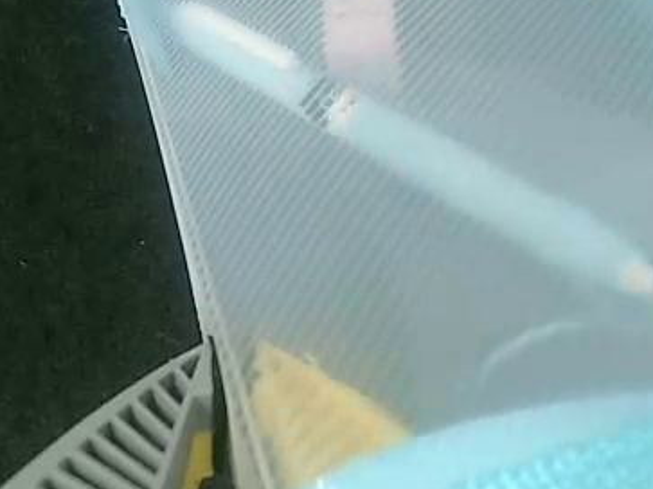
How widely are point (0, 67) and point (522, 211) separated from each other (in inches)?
8.88

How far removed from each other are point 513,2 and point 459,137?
0.046 metres

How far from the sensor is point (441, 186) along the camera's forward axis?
186mm

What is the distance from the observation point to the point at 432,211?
0.183m

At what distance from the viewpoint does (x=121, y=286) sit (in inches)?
11.94

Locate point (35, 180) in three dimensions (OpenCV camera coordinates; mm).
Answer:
(-111, -24, 310)

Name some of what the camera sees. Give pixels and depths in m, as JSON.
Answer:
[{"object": "pouch", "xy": [511, 193], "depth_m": 0.184}]

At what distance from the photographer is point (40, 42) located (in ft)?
1.040

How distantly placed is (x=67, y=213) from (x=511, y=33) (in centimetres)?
18.0

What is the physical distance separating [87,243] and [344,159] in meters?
0.149

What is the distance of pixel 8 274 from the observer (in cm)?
30.5

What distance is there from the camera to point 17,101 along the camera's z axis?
31.5 cm

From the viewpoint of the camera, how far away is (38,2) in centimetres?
31.9

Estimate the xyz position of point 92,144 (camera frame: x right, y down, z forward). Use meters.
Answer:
(-0.089, -0.038, 0.311)

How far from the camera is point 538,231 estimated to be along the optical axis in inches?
7.02
